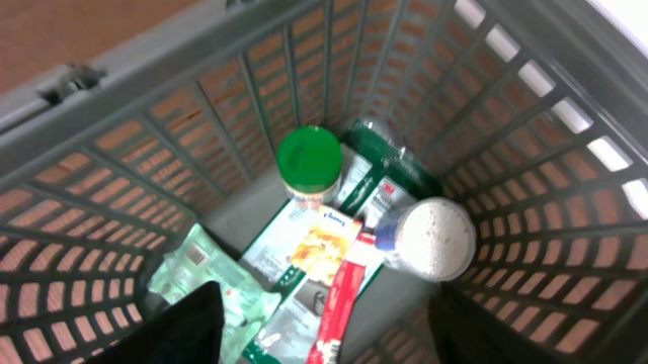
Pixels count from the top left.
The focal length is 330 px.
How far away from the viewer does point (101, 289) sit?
About 0.308 meters

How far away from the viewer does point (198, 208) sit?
About 0.361 meters

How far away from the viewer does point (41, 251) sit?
About 0.238 meters

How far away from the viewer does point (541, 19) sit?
About 0.208 meters

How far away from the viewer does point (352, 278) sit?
About 0.371 meters

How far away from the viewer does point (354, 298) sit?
About 0.370 meters

